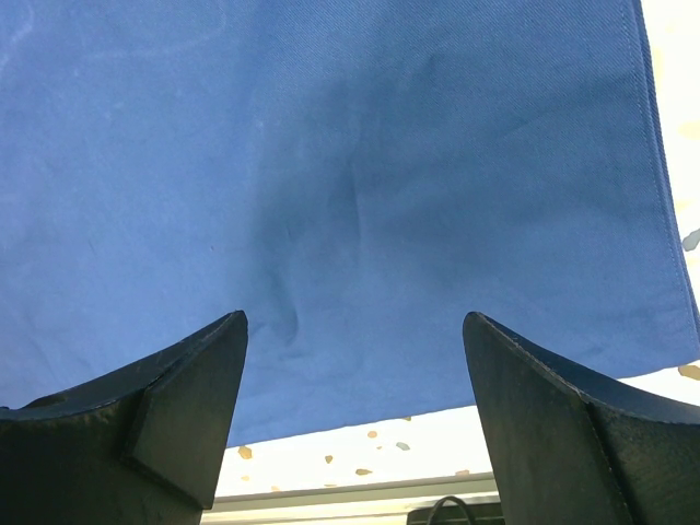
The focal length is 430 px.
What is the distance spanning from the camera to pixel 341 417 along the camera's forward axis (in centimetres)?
25.5

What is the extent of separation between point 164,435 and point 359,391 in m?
0.167

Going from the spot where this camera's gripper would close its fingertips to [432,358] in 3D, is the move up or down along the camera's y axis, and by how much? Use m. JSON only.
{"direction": "down", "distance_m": 0.028}

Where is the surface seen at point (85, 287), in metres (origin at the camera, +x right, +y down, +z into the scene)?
(-0.160, 0.010, 0.250)

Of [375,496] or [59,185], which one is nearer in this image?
[59,185]

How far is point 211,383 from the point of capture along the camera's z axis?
113mm

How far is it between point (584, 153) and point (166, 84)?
0.172 meters

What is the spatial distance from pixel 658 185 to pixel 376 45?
0.382 ft

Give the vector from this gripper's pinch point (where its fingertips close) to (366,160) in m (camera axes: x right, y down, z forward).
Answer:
(0.005, -0.063, 0.029)

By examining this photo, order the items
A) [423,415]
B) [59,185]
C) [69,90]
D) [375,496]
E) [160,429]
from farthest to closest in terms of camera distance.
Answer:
1. [375,496]
2. [423,415]
3. [59,185]
4. [69,90]
5. [160,429]

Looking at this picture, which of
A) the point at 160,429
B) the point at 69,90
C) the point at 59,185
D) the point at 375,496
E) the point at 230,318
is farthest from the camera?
the point at 375,496

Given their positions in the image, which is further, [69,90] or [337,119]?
[69,90]

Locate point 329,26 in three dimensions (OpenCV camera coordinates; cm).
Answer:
(-1.1, -8.9, 15.7)

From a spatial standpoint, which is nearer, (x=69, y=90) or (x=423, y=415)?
(x=69, y=90)

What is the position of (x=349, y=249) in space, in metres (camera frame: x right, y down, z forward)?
(-0.004, -0.009, 0.202)

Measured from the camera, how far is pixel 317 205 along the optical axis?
0.631ft

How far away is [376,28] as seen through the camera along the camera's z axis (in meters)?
0.154

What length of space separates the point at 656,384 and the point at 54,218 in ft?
1.067

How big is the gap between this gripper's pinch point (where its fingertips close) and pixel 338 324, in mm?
77

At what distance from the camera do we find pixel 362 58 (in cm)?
15.9

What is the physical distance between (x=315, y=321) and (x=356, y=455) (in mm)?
116

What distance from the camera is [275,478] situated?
0.318 meters

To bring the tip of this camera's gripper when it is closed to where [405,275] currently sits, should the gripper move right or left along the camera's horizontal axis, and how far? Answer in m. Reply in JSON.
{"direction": "right", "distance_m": 0.023}

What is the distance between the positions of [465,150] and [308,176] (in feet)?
0.217

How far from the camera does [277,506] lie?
33.4cm

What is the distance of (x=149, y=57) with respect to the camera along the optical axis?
0.178 metres

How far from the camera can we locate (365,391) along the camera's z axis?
0.794 feet
